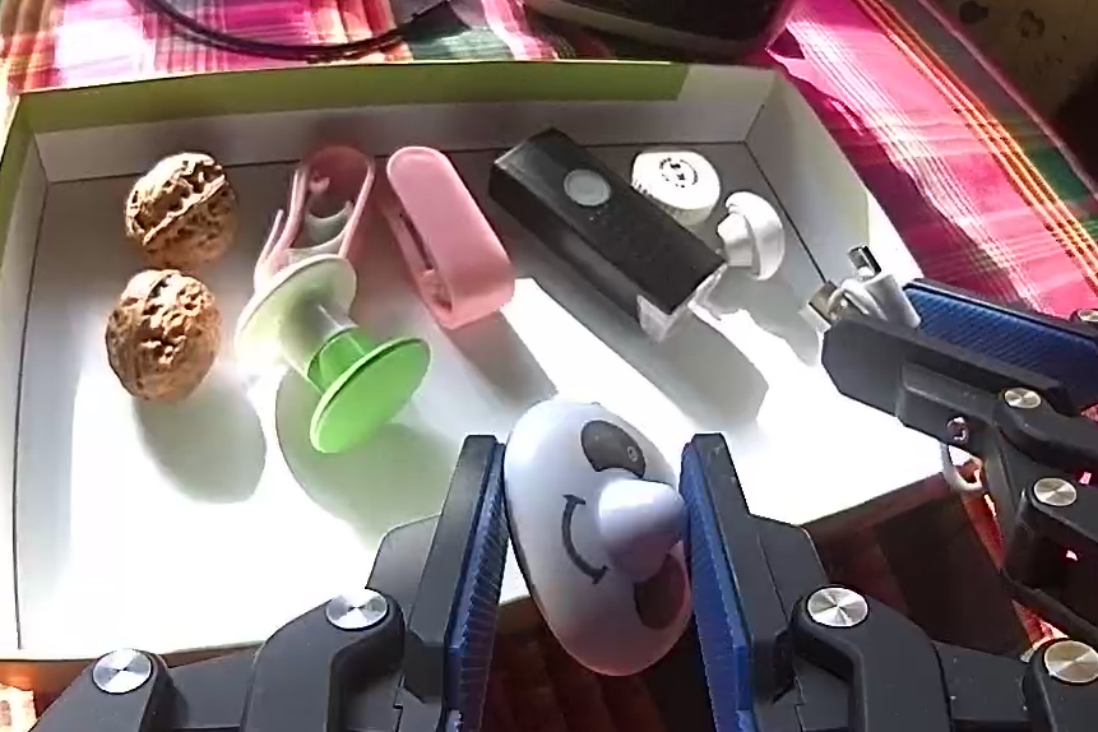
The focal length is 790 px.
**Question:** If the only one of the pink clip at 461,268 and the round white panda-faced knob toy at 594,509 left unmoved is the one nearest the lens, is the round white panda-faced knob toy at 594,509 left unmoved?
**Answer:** Yes.

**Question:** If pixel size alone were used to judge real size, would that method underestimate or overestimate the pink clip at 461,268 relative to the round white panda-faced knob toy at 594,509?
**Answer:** Underestimate.

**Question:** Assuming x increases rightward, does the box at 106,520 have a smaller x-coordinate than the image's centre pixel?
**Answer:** Yes.

